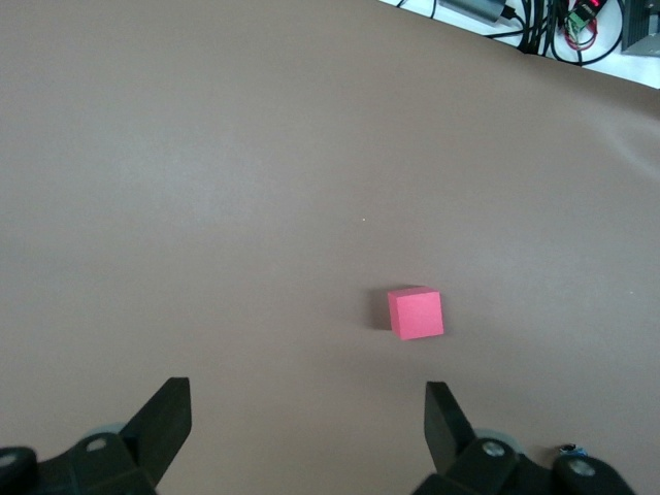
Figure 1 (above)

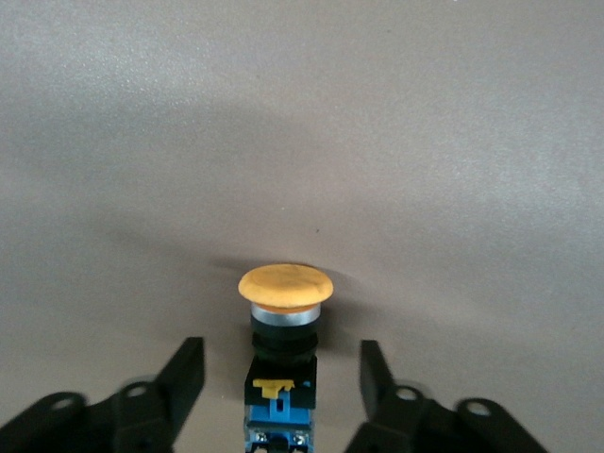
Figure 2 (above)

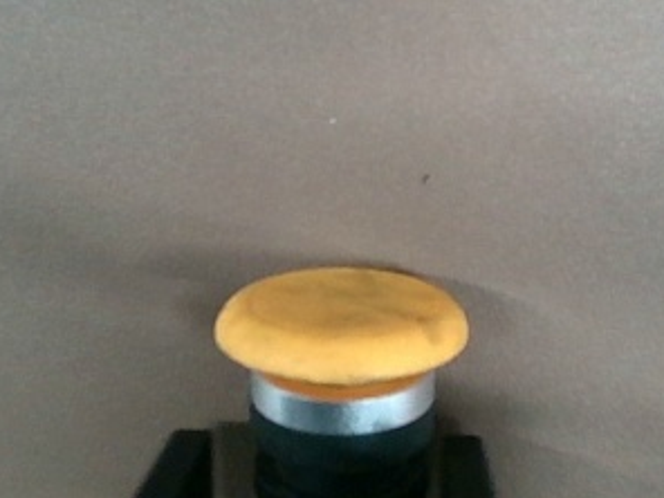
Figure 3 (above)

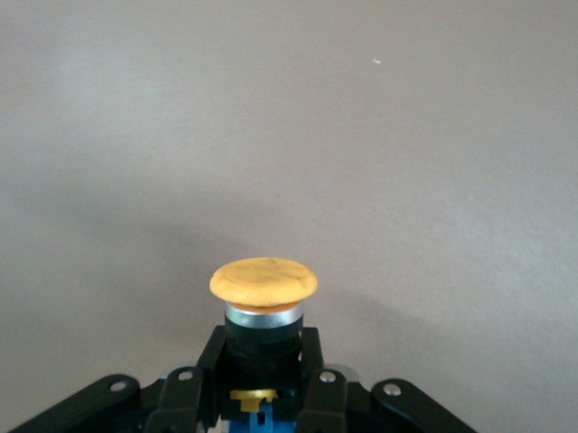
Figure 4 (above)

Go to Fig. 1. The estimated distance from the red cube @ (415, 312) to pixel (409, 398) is 15.3 centimeters.
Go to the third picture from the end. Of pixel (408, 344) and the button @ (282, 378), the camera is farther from pixel (408, 344).
